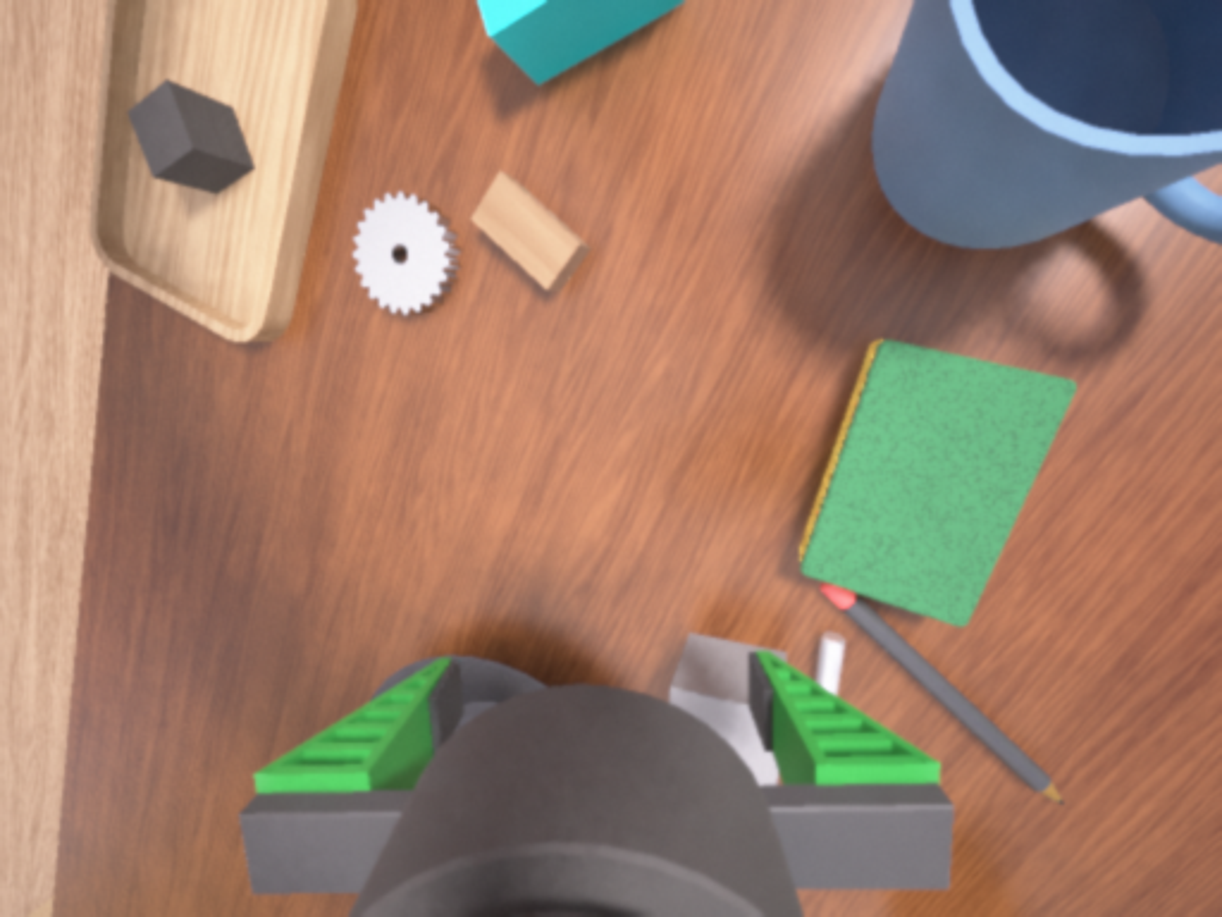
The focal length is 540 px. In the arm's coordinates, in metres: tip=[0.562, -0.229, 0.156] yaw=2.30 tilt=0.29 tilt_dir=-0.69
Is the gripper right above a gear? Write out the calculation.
Gear: at (392, 247)
Where the gripper would land: (683, 540)
Offset right in the picture: about -0.135 m
Offset up in the picture: about 0.142 m
Picture right, in the arm's axes = (cos(yaw), sin(yaw)) = (cos(2.30), sin(2.30)) = (-0.666, 0.746)
Picture up, in the arm's axes = (-sin(yaw), cos(yaw)) = (-0.746, -0.666)
Move = offset right * picture right + offset up * picture up = -0.135 * (-0.666, 0.746) + 0.142 * (-0.746, -0.666) = (-0.016, -0.195) m
New position = tip + move = (0.562, -0.229) + (-0.016, -0.195) = (0.546, -0.424) m
Length of the move = sqrt((-0.016)^2 + (-0.195)^2) = 0.196 m
Lined up (within 0.02 m)? 0.196 >= 0.02, so no
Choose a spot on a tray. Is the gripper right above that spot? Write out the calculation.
Tray: at (232, 223)
Where the gripper would land: (683, 540)
Offset right in the picture: about -0.244 m
Offset up in the picture: about 0.167 m
Picture right, in the arm's axes = (cos(yaw), sin(yaw)) = (cos(2.30), sin(2.30)) = (-0.666, 0.746)
Picture up, in the arm's axes = (-sin(yaw), cos(yaw)) = (-0.746, -0.666)
Move = offset right * picture right + offset up * picture up = -0.244 * (-0.666, 0.746) + 0.167 * (-0.746, -0.666) = (0.038, -0.293) m
New position = tip + move = (0.562, -0.229) + (0.038, -0.293) = (0.600, -0.522) m
Length of the move = sqrt(0.038^2 + (-0.293)^2) = 0.295 m
Lined up (within 0.02 m)? 0.295 >= 0.02, so no
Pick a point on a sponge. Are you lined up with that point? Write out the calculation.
Sponge: at (929, 476)
Where the gripper would land: (683, 540)
Offset right in the picture: about 0.094 m
Offset up in the picture: about 0.039 m
Picture right, in the arm's axes = (cos(yaw), sin(yaw)) = (cos(2.30), sin(2.30)) = (-0.666, 0.746)
Picture up, in the arm's axes = (-sin(yaw), cos(yaw)) = (-0.746, -0.666)
Move = offset right * picture right + offset up * picture up = 0.094 * (-0.666, 0.746) + 0.039 * (-0.746, -0.666) = (-0.092, 0.044) m
New position = tip + move = (0.562, -0.229) + (-0.092, 0.044) = (0.470, -0.185) m
Length of the move = sqrt((-0.092)^2 + 0.044^2) = 0.102 m
Lined up (within 0.02 m)? 0.102 >= 0.02, so no
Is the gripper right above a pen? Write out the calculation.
Pen: at (943, 691)
Where the gripper would land: (683, 540)
Offset right in the picture: about 0.108 m
Offset up in the picture: about -0.055 m
Picture right, in the arm's axes = (cos(yaw), sin(yaw)) = (cos(2.30), sin(2.30)) = (-0.666, 0.746)
Picture up, in the arm's axes = (-sin(yaw), cos(yaw)) = (-0.746, -0.666)
Move = offset right * picture right + offset up * picture up = 0.108 * (-0.666, 0.746) + (-0.055) * (-0.746, -0.666) = (-0.031, 0.117) m
New position = tip + move = (0.562, -0.229) + (-0.031, 0.117) = (0.531, -0.112) m
Length of the move = sqrt((-0.031)^2 + 0.117^2) = 0.121 m
Lined up (within 0.02 m)? 0.121 >= 0.02, so no
